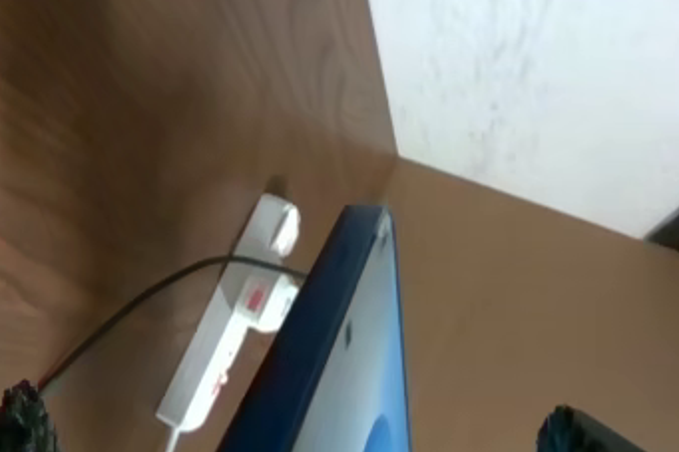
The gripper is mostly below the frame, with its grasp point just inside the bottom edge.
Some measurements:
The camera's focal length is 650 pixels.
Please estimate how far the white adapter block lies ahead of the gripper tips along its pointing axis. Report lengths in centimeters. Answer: about 36.4 cm
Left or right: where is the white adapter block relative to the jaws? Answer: left
